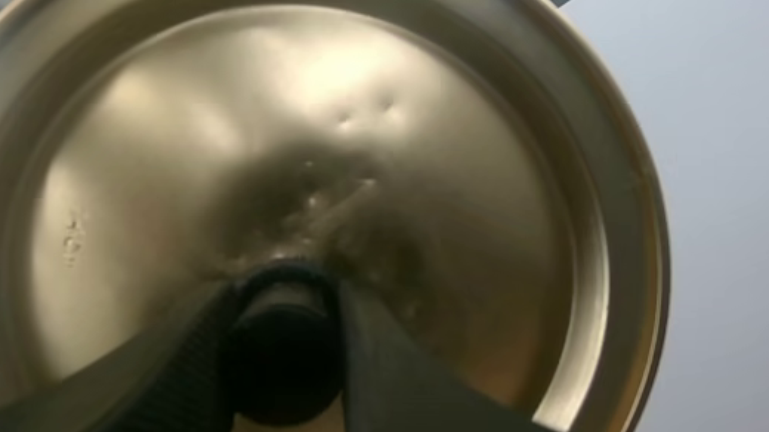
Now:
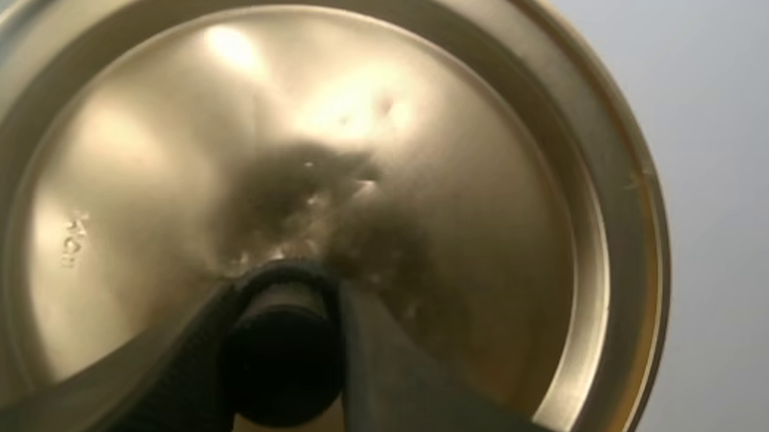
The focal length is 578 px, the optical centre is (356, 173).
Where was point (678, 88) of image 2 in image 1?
[727, 268]
